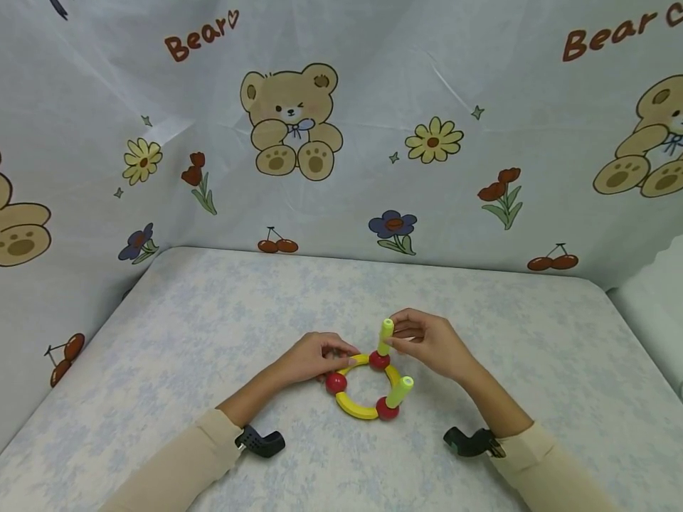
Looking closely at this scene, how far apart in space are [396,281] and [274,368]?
0.34m

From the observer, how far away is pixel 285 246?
0.78 m

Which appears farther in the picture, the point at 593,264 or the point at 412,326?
the point at 593,264

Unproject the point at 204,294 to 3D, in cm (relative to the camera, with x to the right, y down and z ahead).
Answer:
(-28.7, 9.1, 69.0)

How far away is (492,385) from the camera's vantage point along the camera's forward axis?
0.43 metres

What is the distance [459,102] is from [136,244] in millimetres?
646

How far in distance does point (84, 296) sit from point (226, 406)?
1.127ft

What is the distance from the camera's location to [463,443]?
453 mm

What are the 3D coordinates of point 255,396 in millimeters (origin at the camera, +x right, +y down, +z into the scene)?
(-125, 226, 477)

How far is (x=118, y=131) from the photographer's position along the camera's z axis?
46.9 centimetres

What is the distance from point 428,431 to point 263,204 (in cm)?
54.8

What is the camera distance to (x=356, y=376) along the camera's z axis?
0.56 meters

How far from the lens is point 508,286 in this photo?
2.413ft

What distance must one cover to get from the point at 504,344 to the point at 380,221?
0.34 meters

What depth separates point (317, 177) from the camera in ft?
2.14

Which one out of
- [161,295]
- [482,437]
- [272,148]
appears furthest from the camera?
[161,295]

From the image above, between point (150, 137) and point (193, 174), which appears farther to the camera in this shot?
point (193, 174)

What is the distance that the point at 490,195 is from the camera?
64.9 cm

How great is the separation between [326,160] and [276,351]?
0.40m

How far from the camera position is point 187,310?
0.66 meters

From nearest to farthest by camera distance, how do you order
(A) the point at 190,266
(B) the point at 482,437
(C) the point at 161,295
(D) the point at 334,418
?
1. (B) the point at 482,437
2. (D) the point at 334,418
3. (C) the point at 161,295
4. (A) the point at 190,266

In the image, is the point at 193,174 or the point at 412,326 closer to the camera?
the point at 412,326

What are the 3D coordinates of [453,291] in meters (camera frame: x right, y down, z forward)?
(0.237, 0.084, 0.718)
